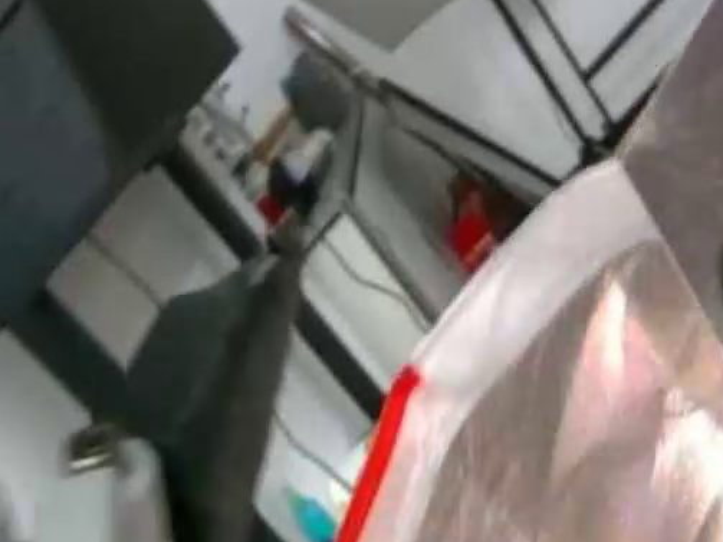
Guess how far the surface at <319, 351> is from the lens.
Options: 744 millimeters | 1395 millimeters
1395 millimeters
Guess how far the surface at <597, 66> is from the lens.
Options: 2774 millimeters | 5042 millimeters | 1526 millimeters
2774 millimeters
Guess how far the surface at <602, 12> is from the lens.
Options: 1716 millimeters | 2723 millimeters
2723 millimeters
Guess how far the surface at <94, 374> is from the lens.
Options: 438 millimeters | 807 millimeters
807 millimeters
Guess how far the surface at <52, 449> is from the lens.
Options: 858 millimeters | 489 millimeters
858 millimeters
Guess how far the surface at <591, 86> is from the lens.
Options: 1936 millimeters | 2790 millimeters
2790 millimeters
